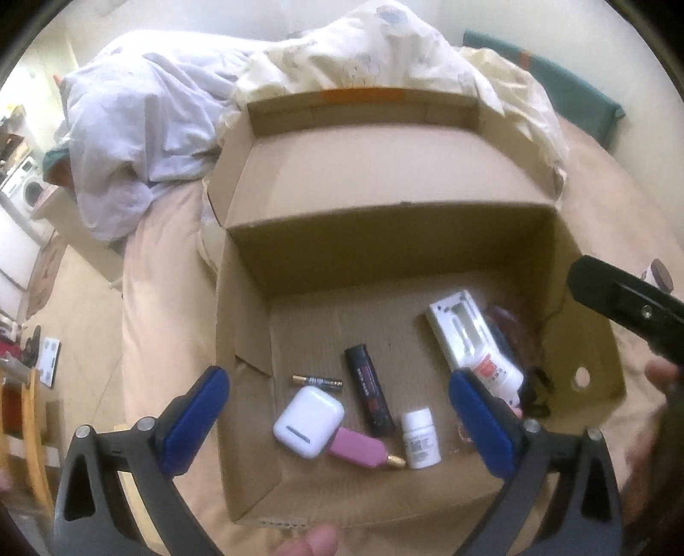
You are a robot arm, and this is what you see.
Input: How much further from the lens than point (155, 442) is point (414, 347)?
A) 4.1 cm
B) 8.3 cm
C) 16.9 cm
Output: C
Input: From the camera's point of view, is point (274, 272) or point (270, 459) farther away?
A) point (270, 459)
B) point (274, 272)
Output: B
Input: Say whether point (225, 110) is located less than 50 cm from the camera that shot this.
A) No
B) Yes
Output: B
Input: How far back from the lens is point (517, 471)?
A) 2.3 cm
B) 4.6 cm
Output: B
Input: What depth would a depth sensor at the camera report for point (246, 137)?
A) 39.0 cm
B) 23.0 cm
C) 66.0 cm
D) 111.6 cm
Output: B
